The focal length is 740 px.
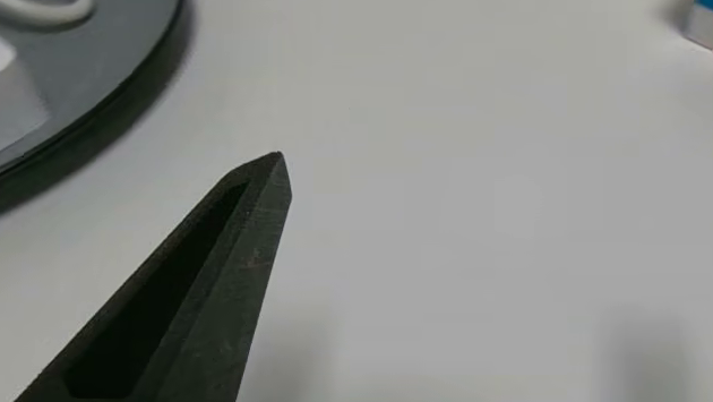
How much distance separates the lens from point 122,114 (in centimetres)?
30.8

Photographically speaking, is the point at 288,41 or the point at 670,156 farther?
the point at 288,41

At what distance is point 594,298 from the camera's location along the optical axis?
216 mm

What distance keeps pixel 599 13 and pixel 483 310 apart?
17.6 centimetres

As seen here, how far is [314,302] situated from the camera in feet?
0.755

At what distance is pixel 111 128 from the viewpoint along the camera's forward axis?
0.303m

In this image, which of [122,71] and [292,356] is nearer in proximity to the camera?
[292,356]

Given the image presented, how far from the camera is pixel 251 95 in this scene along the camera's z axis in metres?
0.308

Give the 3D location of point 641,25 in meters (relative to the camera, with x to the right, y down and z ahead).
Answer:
(0.128, -0.079, 0.316)

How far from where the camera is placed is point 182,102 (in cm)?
31.0

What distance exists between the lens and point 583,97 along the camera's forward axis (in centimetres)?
28.4

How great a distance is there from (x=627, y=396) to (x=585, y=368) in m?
0.014

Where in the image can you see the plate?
(109, 68)

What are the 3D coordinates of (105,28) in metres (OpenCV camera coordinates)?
(-0.102, -0.072, 0.335)

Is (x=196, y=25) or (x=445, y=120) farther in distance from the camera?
(x=196, y=25)

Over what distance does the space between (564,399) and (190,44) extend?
0.228m

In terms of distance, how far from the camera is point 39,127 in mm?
292

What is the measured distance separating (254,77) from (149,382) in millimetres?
243
